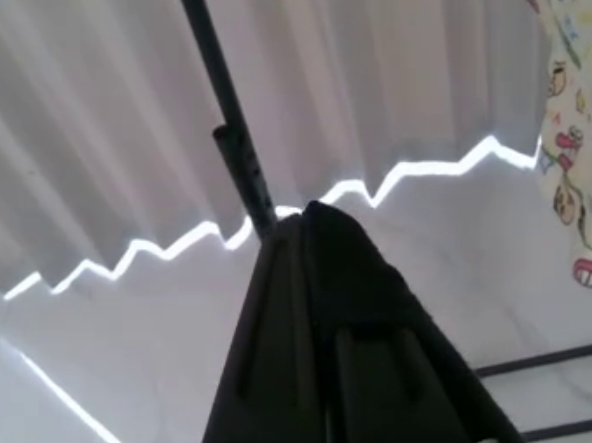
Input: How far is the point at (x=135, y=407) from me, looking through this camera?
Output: about 116.9 centimetres
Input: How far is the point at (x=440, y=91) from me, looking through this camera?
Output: about 118.0 centimetres
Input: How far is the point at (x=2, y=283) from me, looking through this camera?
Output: about 138.7 centimetres
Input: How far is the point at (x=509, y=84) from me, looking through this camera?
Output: about 120.7 centimetres
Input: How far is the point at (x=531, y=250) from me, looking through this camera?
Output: about 123.7 centimetres
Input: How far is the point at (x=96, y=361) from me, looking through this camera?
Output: about 126.2 centimetres
